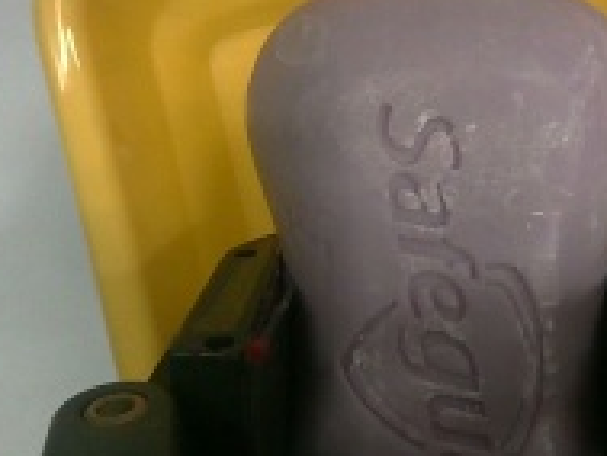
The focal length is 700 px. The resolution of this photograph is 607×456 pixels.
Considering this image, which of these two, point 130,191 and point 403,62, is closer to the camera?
point 403,62

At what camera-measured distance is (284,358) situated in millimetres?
80

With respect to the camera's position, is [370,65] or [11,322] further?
[11,322]

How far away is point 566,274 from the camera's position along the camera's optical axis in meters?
0.069

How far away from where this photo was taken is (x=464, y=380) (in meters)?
0.068

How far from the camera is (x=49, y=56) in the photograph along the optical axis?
0.091 m

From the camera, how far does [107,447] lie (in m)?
0.063

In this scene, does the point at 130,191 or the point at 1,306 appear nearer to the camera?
the point at 130,191

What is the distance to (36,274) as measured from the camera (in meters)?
0.128

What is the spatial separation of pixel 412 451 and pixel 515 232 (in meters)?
0.024

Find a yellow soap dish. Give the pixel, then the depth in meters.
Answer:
(123, 91), 0.098 meters

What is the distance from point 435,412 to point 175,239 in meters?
0.049

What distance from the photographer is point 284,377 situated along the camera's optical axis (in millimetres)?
80

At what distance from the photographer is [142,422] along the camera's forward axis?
67 mm

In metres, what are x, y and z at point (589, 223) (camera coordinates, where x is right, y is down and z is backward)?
(0.030, -0.001, -0.071)

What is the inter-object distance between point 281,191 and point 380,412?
0.026 meters

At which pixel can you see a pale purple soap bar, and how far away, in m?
[444,319], 0.068 m

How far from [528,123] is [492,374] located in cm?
2.5

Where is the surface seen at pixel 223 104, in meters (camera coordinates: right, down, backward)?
(-0.012, -0.020, -0.114)
